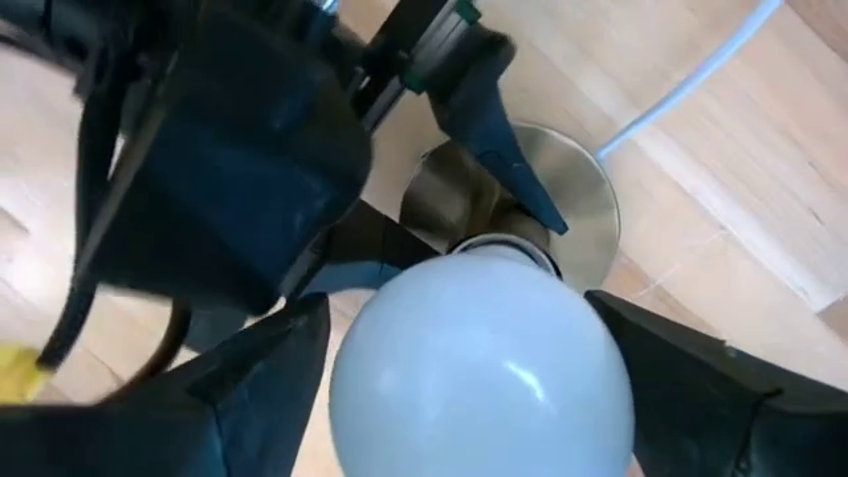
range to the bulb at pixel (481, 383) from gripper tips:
32 mm
